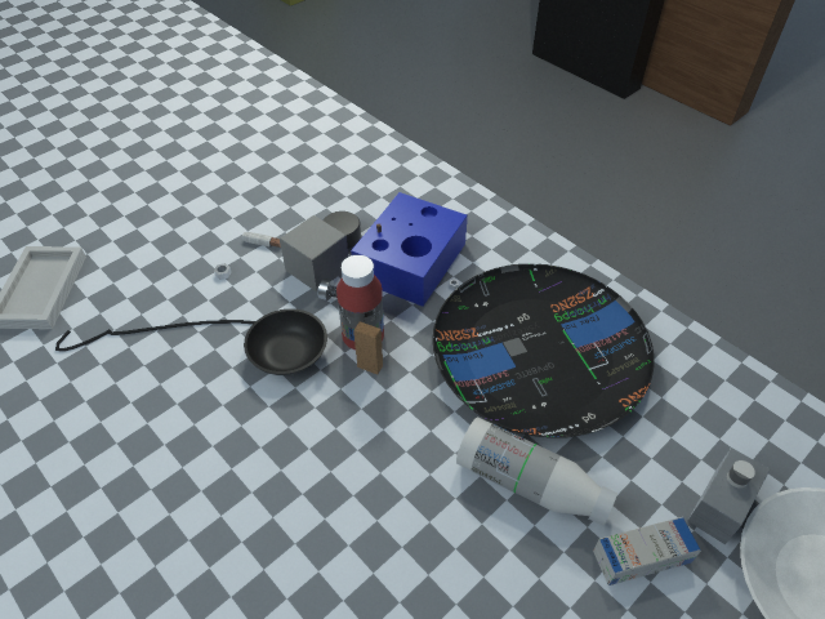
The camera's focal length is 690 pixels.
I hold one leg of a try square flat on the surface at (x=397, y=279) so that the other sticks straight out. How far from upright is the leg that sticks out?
approximately 90 deg

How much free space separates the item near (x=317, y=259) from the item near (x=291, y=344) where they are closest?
approximately 4 centimetres

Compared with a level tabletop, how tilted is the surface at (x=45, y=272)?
approximately 0 deg

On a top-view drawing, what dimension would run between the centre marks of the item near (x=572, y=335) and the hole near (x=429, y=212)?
approximately 20 centimetres

